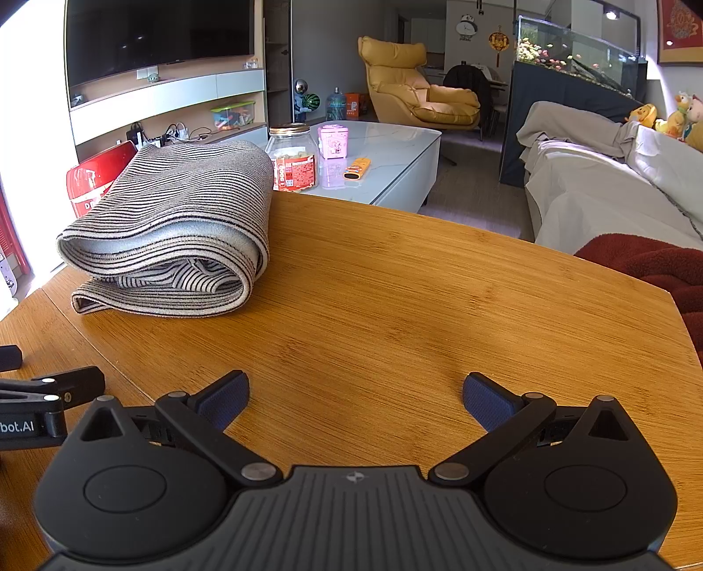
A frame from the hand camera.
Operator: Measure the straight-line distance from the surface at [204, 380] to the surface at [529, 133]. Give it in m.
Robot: Taking depth into account, the surface at [204, 380] and the surface at [529, 133] are 2.001 meters apart.
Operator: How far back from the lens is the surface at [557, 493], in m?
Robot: Seen from the camera, the surface at [557, 493] lies at a depth of 0.046 meters.
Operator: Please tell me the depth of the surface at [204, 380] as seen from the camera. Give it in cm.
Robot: The distance between the lens and the surface at [204, 380] is 15.3 centimeters.
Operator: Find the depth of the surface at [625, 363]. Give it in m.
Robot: The surface at [625, 363] is at a depth of 0.159 meters.
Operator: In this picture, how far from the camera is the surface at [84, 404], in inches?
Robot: Seen from the camera, the surface at [84, 404] lies at a depth of 4.4 inches.
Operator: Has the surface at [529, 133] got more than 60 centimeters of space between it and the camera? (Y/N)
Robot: Y
